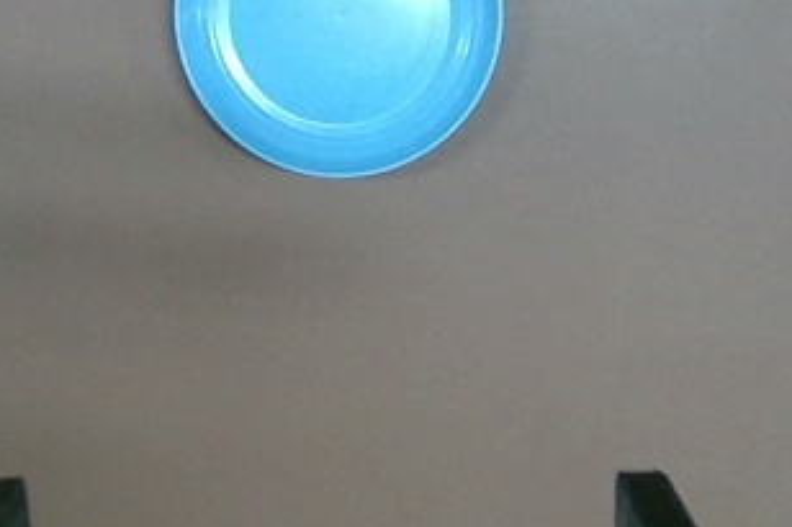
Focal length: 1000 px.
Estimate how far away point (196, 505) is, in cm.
66.0
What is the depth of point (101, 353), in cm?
64.4
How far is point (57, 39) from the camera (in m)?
0.618
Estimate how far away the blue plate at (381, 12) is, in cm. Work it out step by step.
Real span: about 19.7 cm
Endpoints: (176, 12), (502, 12)
Span in the image = 502 - 176 = 326 px
Depth = focal length * real span / span in the image = 1000 * 19.7 / 326 = 60.4 cm
